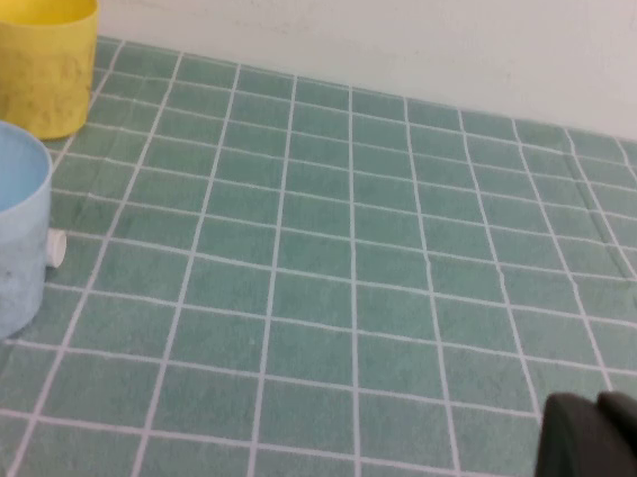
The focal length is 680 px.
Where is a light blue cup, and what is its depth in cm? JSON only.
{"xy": [1, 245], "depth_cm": 28.5}
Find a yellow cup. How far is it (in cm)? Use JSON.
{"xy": [35, 55], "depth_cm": 41.6}
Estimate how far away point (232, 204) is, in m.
0.45
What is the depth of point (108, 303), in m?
0.37
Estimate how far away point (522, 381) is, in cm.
38.5
